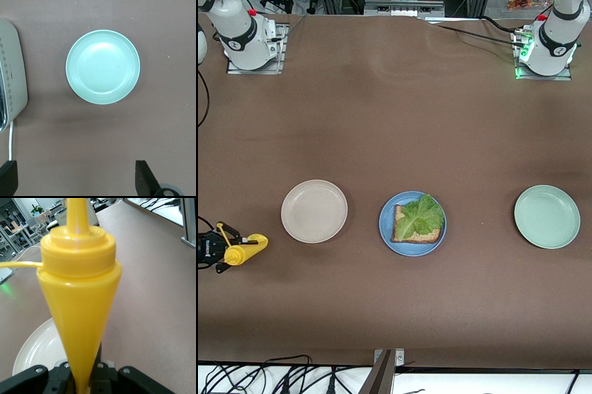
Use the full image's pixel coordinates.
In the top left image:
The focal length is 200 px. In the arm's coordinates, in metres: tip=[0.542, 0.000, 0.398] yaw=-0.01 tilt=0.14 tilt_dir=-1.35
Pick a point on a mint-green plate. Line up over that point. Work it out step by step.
Mint-green plate: pixel (102, 67)
Where the gripper would land: (81, 79)
Offset right in the picture ≈ 0.061 m
Offset up in the picture ≈ 0.031 m
Picture right, in the arm's axes = (cos(yaw), sin(yaw)) = (cos(-0.01), sin(-0.01)) = (1.000, -0.010)
Picture up, in the arm's axes = (-sin(yaw), cos(yaw)) = (0.010, 1.000)
Move = offset right × picture right + offset up × picture up = 0.061 × (1.000, -0.010) + 0.031 × (0.010, 1.000) = (0.061, 0.030) m
New position = tip + move = (0.542, 0.000) + (0.061, 0.030) = (0.603, 0.030) m
Distance to move = √(0.061² + 0.030²) = 0.068 m
Lined up before moving (within 0.02 m)? 0.068 ≥ 0.02, so no
